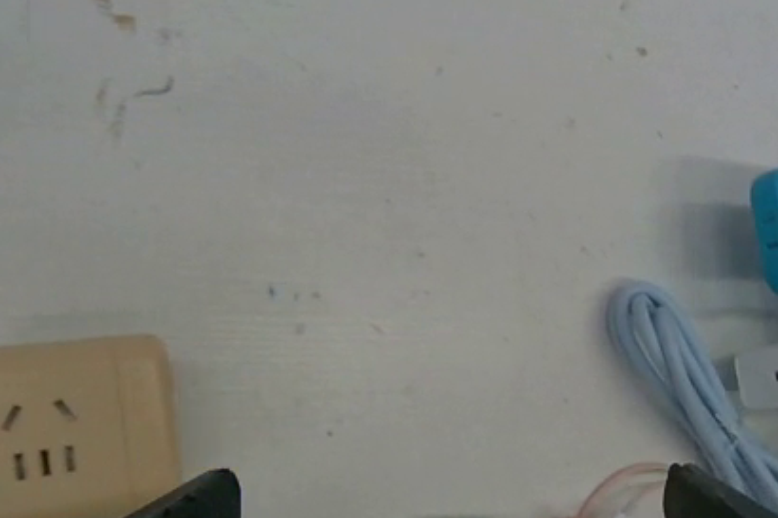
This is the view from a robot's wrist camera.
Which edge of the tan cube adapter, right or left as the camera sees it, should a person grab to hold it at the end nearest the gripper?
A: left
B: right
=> B
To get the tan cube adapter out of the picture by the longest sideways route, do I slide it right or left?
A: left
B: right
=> B
